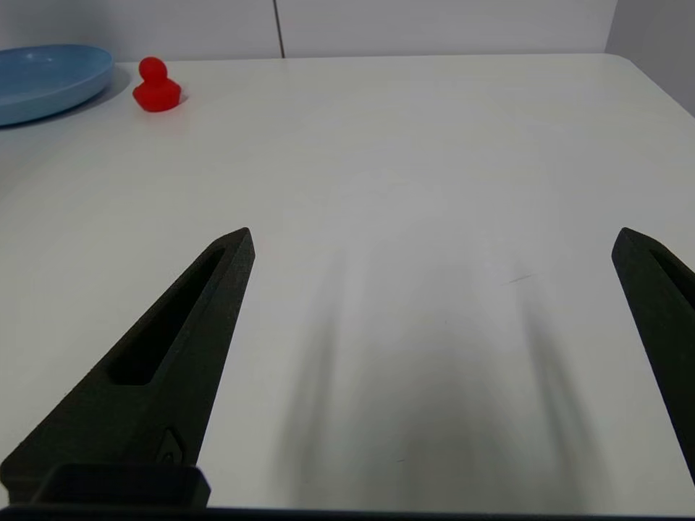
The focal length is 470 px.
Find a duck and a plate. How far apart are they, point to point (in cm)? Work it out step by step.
Duck: at (157, 87), depth: about 44.4 cm
Plate: at (11, 83), depth: about 50.5 cm
Difference in the image plane: about 19.1 cm
Depth difference = 50.5 - 44.4 = 6.1 cm
Straight-line distance = sqrt(difference in the image plane^2 + depth difference^2) = sqrt(19.1^2 + 6.1^2) = 20.1 cm
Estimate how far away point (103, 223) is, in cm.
31.8
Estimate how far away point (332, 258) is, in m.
0.29
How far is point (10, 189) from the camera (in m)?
0.35
